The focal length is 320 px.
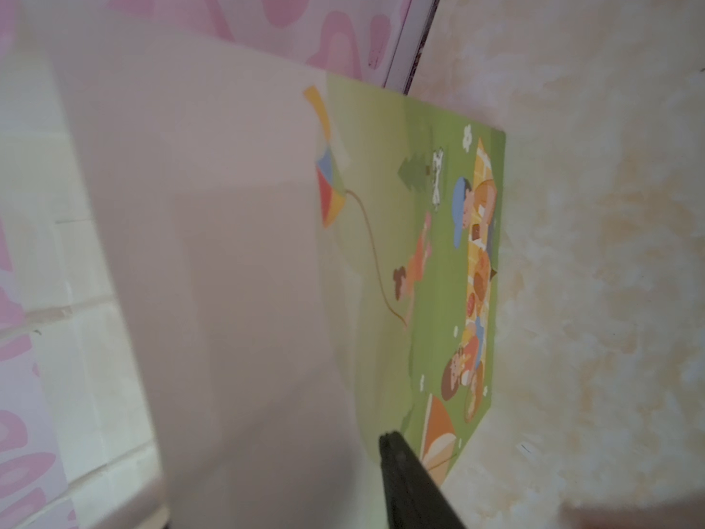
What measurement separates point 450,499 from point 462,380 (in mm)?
191

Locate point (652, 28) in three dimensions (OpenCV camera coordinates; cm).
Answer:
(16.4, -12.3, 20.3)

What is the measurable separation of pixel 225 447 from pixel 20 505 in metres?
0.33

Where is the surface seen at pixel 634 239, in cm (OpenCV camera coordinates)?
(17.2, -1.4, 22.4)

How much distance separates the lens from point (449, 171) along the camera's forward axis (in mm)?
171

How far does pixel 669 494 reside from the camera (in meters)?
0.24

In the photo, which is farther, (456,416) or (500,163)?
(500,163)

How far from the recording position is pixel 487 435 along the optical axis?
301 millimetres

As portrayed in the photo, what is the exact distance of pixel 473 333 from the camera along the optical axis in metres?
0.23

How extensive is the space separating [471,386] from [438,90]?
21.5 centimetres

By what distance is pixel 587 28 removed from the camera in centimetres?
21.8

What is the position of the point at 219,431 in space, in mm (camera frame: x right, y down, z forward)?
(-31, 36, 70)

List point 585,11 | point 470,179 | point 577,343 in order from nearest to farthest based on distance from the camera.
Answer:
point 470,179
point 585,11
point 577,343

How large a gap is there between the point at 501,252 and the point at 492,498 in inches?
8.32

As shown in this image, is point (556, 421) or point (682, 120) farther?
point (556, 421)

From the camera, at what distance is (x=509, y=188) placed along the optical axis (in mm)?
256

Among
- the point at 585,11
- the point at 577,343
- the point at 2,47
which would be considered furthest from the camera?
the point at 577,343

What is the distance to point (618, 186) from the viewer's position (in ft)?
0.73

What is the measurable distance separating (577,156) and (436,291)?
144mm

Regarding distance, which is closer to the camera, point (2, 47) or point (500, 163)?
point (2, 47)

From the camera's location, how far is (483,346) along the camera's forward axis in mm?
256

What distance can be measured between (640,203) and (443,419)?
17.1cm

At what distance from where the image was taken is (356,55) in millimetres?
273
